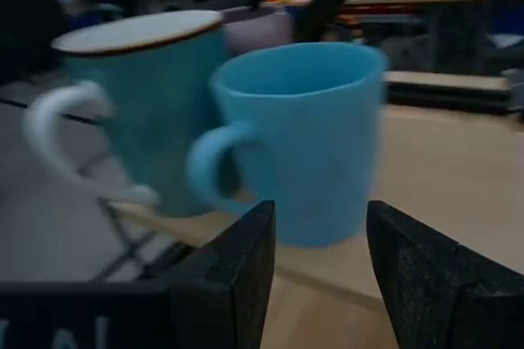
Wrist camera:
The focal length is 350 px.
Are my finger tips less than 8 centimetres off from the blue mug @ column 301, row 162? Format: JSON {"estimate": true}
